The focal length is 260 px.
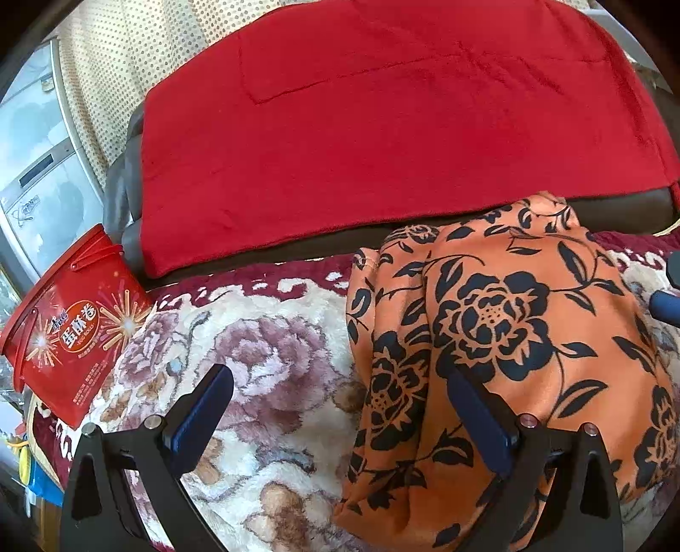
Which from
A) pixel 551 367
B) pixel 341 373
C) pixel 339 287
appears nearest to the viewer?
pixel 551 367

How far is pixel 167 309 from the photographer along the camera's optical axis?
384 mm

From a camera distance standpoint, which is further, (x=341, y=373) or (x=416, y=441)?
(x=341, y=373)

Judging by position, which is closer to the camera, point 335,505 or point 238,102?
point 335,505

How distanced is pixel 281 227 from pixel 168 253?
0.921 feet

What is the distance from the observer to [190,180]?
16.87 inches

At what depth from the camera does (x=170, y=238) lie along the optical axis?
1.501 feet

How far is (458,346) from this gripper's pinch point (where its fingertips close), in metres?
0.071

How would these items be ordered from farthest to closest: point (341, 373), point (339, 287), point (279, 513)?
point (339, 287) > point (341, 373) > point (279, 513)

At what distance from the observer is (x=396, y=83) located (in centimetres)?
31.3

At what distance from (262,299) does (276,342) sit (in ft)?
0.245

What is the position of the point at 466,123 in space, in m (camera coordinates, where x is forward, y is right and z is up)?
(0.301, 0.194, 0.258)

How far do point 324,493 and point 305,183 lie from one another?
0.395m

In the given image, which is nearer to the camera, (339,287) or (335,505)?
(335,505)

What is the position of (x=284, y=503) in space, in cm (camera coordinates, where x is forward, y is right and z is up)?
(15.2, -4.3, -16.4)

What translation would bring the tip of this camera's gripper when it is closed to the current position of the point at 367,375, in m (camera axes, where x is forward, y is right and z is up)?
(0.051, 0.020, -0.025)

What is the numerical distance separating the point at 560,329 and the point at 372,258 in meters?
0.169

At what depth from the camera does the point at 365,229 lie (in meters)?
0.374

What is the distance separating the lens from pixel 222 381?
0.109 m

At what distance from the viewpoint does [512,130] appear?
0.282 meters

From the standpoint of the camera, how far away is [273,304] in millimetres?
313

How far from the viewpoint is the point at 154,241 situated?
1.545 feet

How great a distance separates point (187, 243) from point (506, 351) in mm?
530

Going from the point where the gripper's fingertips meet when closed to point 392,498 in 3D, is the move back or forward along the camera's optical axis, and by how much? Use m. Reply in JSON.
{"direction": "back", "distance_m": 0.033}

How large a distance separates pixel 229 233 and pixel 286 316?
226mm

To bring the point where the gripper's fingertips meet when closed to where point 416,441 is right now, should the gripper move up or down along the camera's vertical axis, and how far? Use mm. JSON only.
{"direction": "down", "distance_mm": 48}

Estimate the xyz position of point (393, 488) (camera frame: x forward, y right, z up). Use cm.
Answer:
(10.4, 2.7, -10.0)
